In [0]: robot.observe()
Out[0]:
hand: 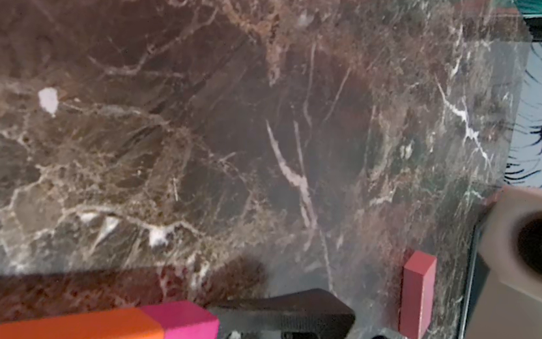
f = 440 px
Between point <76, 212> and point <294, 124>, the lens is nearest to point <76, 212>.
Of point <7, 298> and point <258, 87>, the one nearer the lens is point <7, 298>.
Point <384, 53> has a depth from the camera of 0.285 meters.
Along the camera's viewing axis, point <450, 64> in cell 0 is 0.409 meters out.
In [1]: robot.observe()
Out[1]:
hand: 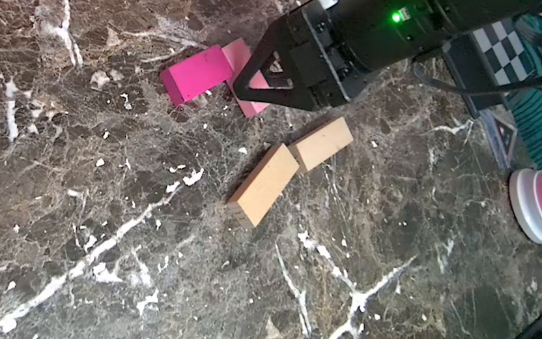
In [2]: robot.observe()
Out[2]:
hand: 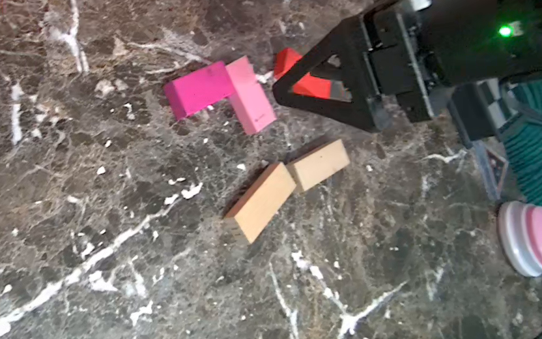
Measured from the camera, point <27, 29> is 0.267 meters away.
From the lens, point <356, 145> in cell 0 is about 0.275 meters away.
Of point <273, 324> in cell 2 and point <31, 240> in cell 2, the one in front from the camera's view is point <31, 240> in cell 2.
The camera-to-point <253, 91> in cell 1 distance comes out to 0.371 meters.
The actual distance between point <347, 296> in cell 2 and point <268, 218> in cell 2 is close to 0.120 meters.
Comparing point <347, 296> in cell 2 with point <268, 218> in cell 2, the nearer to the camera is point <268, 218> in cell 2.
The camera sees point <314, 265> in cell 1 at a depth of 0.418 meters.
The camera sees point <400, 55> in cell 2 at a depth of 0.286 meters.
